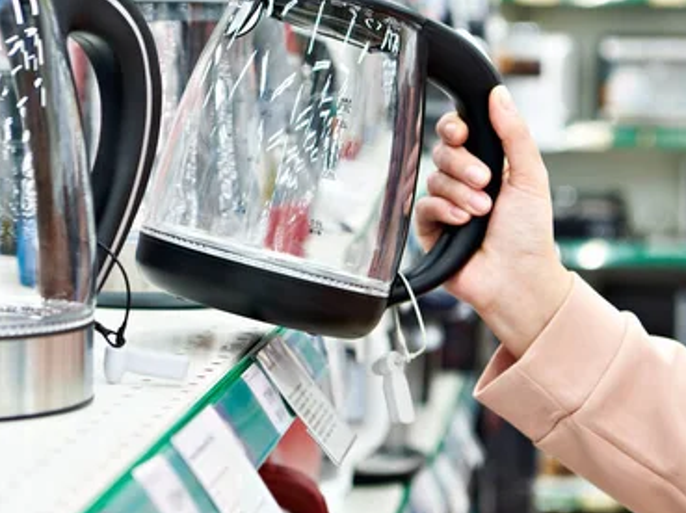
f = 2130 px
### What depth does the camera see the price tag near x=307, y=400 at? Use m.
1.11 m.

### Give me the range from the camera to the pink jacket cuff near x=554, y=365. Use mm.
1292 mm.

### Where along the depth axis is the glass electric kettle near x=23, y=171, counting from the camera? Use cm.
96 cm.

